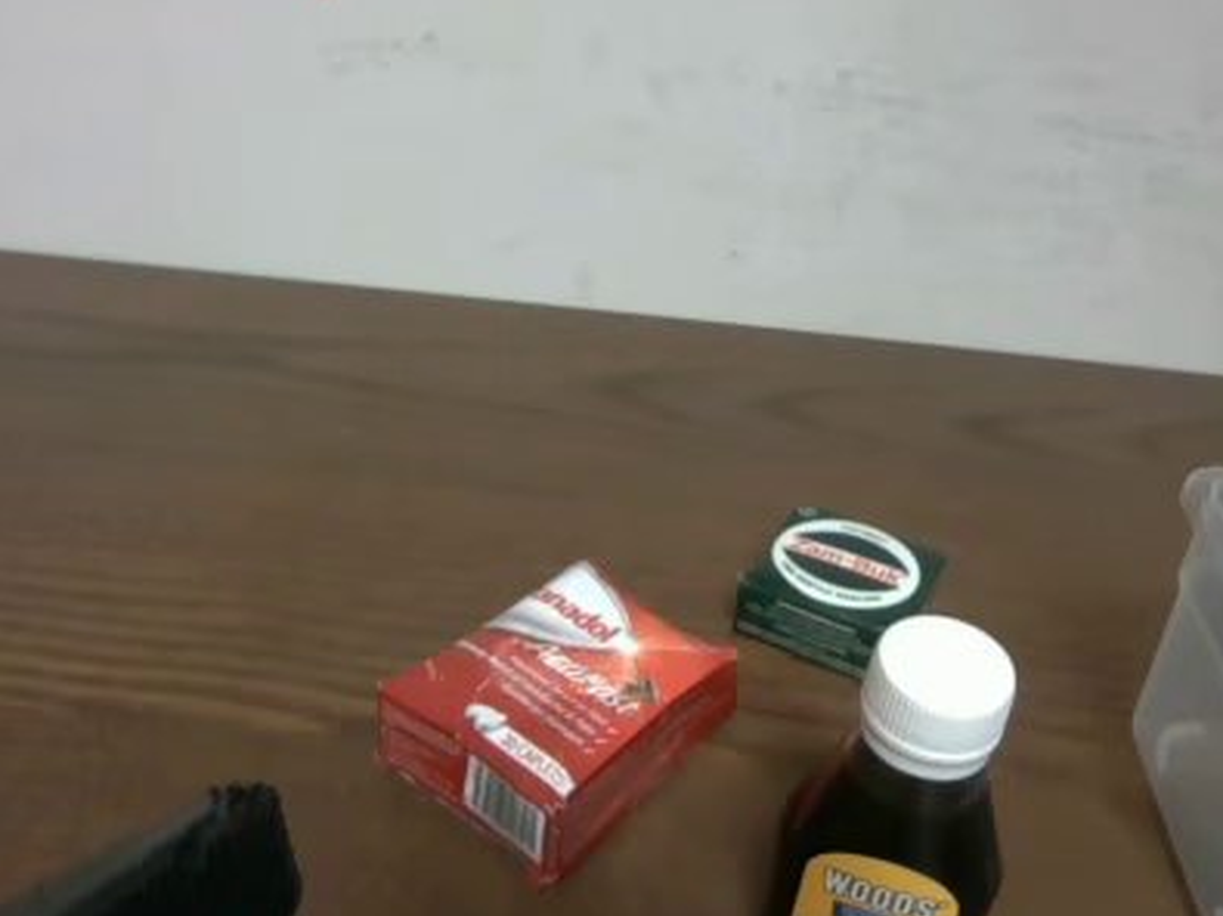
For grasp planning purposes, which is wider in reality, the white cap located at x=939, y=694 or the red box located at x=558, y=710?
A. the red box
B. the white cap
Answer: A
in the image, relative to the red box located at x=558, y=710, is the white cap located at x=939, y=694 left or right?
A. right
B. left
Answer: A
